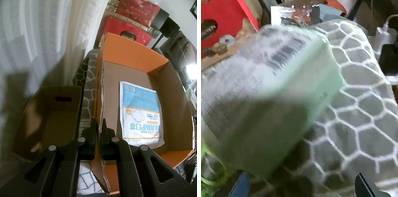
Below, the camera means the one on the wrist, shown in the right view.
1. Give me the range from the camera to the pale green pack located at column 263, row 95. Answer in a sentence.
The depth is 4.9 inches.
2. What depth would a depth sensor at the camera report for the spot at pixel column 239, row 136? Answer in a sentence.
The camera is 4.7 inches from the spot at pixel column 239, row 136.
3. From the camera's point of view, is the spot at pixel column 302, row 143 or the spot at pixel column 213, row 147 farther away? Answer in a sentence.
That would be the spot at pixel column 302, row 143.
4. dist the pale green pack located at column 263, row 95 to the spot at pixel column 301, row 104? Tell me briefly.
Roughly 1.6 inches in a straight line.
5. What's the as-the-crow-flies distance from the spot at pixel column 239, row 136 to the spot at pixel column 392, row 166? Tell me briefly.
approx 5.2 inches
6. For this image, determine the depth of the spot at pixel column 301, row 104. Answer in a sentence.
Its depth is about 6.0 inches.
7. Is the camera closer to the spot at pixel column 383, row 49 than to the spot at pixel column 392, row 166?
nope
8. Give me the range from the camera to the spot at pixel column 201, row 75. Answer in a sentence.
I'd say 12.2 inches.
